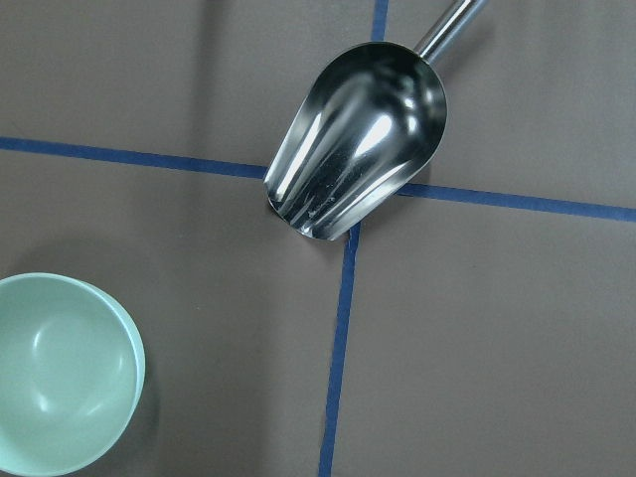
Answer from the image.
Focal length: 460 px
3D distance between the metal scoop at pixel (359, 140) and the surface at (194, 231) (cm):
14.5
the metal scoop at pixel (359, 140) distance from lens (cm):
33.3
the surface at (354, 241) range from camera (cm):
35.6
the surface at (194, 231) observed depth (cm):
35.9
range to the surface at (316, 254) (cm):
35.7
